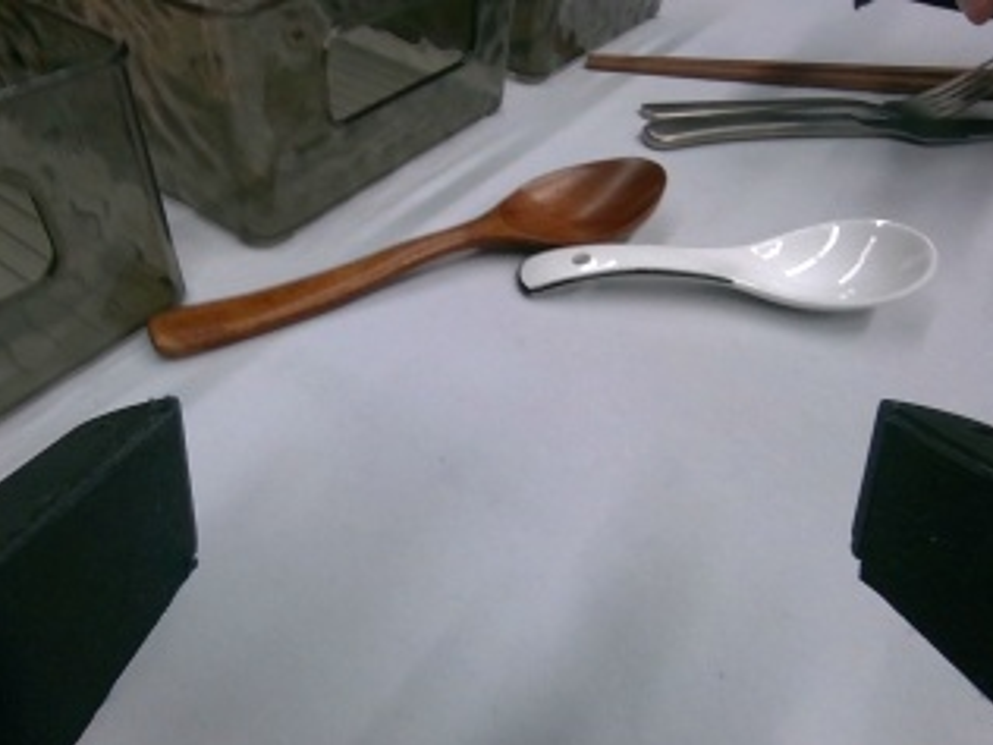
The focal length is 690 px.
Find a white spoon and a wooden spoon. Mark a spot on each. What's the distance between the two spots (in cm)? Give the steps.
White spoon: pixel (837, 265), depth: about 22.9 cm
Wooden spoon: pixel (586, 205), depth: about 23.8 cm
Difference in the image plane: about 8.6 cm
Depth difference = 23.8 - 22.9 = 0.9 cm
Distance = sqrt(difference in the image plane^2 + depth difference^2) = sqrt(8.6^2 + 0.9^2) = 8.6 cm
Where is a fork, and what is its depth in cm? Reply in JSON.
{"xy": [944, 102], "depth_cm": 34.0}
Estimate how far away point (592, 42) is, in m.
0.36
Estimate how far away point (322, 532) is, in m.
0.16
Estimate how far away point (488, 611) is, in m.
0.15
